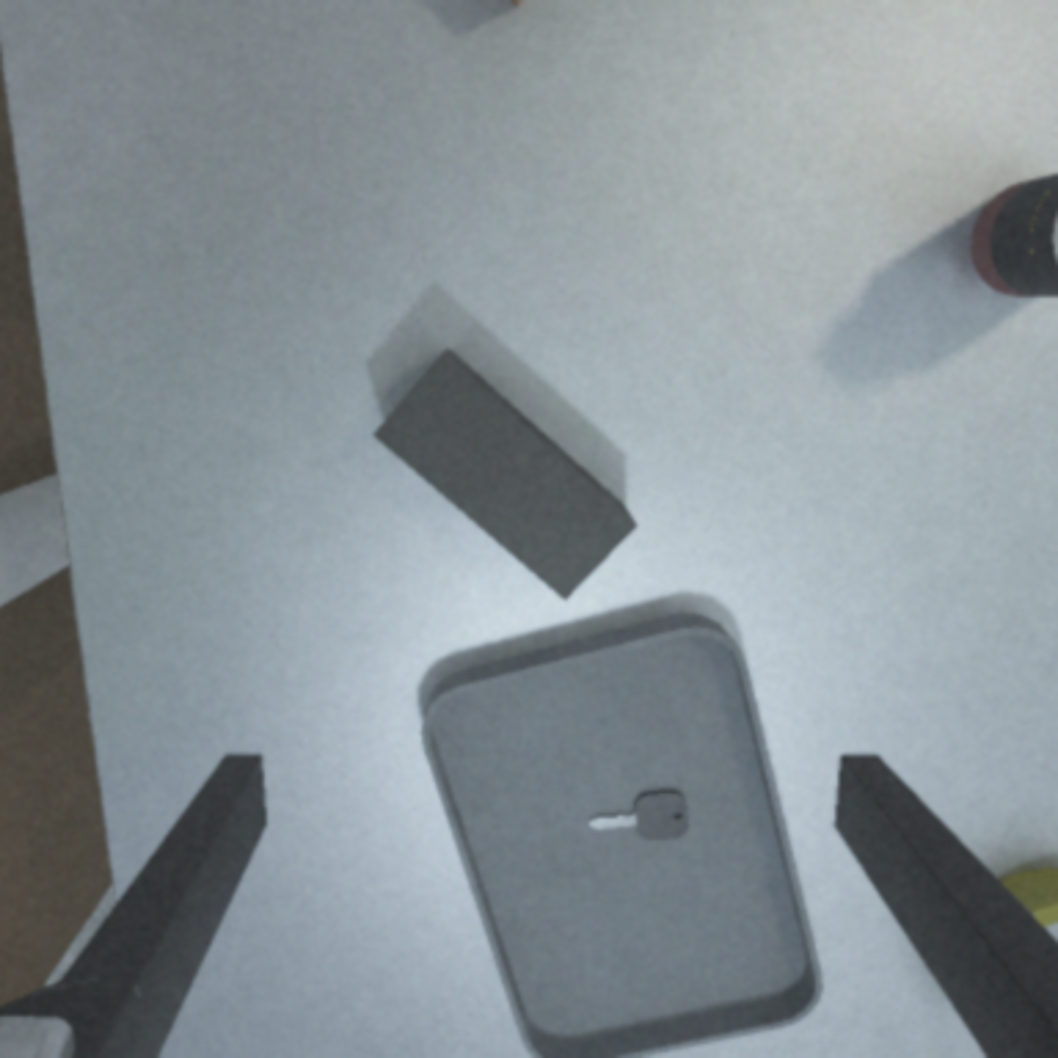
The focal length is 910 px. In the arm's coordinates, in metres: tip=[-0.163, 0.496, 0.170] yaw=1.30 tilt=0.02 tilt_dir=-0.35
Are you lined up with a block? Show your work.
Block: at (505, 475)
Where the gripper would land: (518, 475)
Offset right in the image ≈ -0.005 m
Offset up in the image ≈ 0.000 m
Image right, in the arm's axes = (cos(yaw), sin(yaw)) = (cos(1.30), sin(1.30)) = (0.267, 0.964)
Image up, in the arm's axes = (-sin(yaw), cos(yaw)) = (-0.964, 0.267)
Move = offset right * image right + offset up * image up = -0.005 * (0.267, 0.964) + 0.000 * (-0.964, 0.267) = (-0.001, -0.005) m
Target = tip + move = (-0.163, 0.496) + (-0.001, -0.005) = (-0.164, 0.491) m
Distance to move = sqrt((-0.001)^2 + (-0.005)^2) = 0.005 m
Lined up (within 0.02 m)? 0.005 < 0.02, so yes
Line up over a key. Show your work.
Key: at (651, 816)
Where the gripper would land: (518, 475)
Offset right in the image ≈ 0.062 m
Offset up in the image ≈ -0.166 m
Image right, in the arm's axes = (cos(yaw), sin(yaw)) = (cos(1.30), sin(1.30)) = (0.267, 0.964)
Image up, in the arm's axes = (-sin(yaw), cos(yaw)) = (-0.964, 0.267)
Move = offset right * image right + offset up * image up = 0.062 * (0.267, 0.964) + (-0.166) * (-0.964, 0.267) = (0.177, 0.015) m
Target = tip + move = (-0.163, 0.496) + (0.177, 0.015) = (0.014, 0.511) m
Distance to move = sqrt(0.177^2 + 0.015^2) = 0.178 m
Already lined up (within 0.02 m)? 0.178 >= 0.02, so no
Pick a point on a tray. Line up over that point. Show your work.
Tray: at (618, 896)
Where the gripper would land: (518, 475)
Offset right in the image ≈ 0.048 m
Offset up in the image ≈ -0.210 m
Image right, in the arm's axes = (cos(yaw), sin(yaw)) = (cos(1.30), sin(1.30)) = (0.267, 0.964)
Image up, in the arm's axes = (-sin(yaw), cos(yaw)) = (-0.964, 0.267)
Move = offset right * image right + offset up * image up = 0.048 * (0.267, 0.964) + (-0.210) * (-0.964, 0.267) = (0.215, -0.010) m
Target = tip + move = (-0.163, 0.496) + (0.215, -0.010) = (0.052, 0.486) m
Distance to move = sqrt(0.215^2 + (-0.010)^2) = 0.215 m
Already lined up (within 0.02 m)? 0.215 >= 0.02, so no
